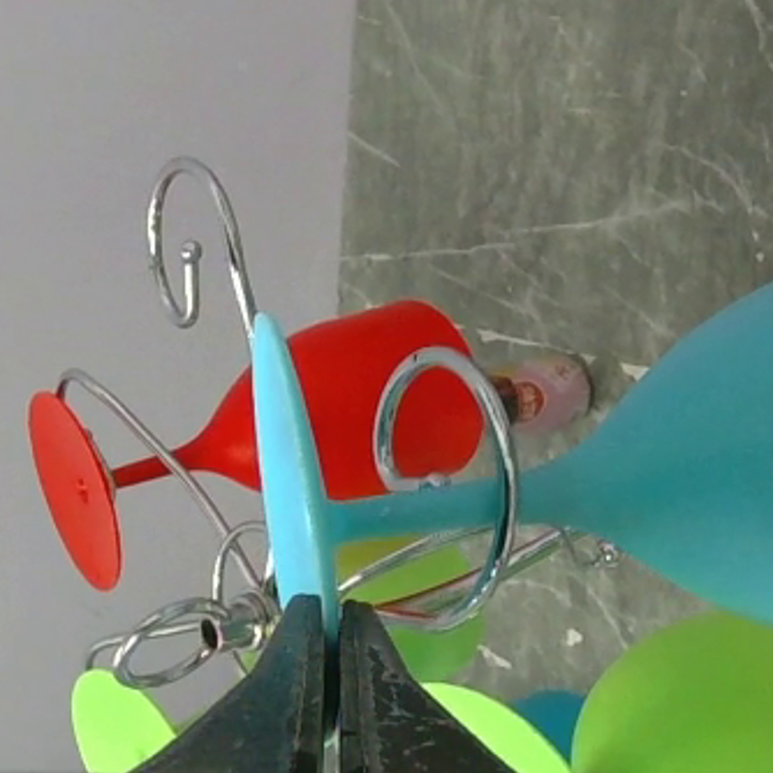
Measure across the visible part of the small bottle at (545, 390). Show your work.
Real span ≈ 4.4 cm
Edges: (535, 360), (559, 429)
Apparent span = √((559 - 535)² + (429 - 360)²) = 73 px
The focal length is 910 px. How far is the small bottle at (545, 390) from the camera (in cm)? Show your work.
Depth = focal length × real span / apparent span = 910 × 4.4 / 73 = 54.8 cm
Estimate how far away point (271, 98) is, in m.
0.641
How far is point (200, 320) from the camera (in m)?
0.661
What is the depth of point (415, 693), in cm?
10.1
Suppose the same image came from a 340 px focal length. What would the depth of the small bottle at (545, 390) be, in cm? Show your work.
Depth = focal length × real span / apparent span = 340 × 4.4 / 73 = 20.5 cm
